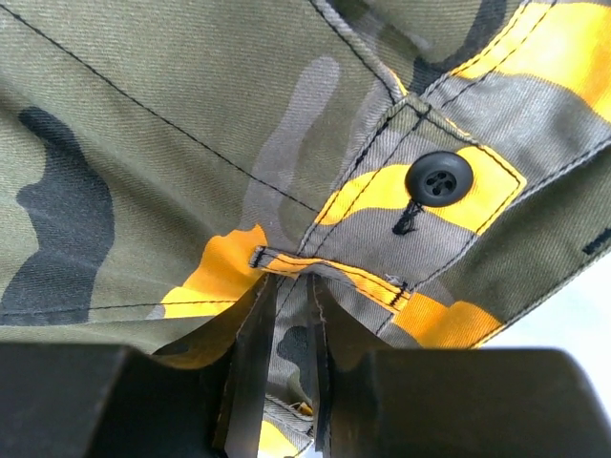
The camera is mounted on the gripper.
[request] I'd like to know the width of the black button.
[reply] Maybe 0.019 metres.
[request] What's the distance to the black button from the camera position?
[reply] The camera is 0.106 metres from the black button.
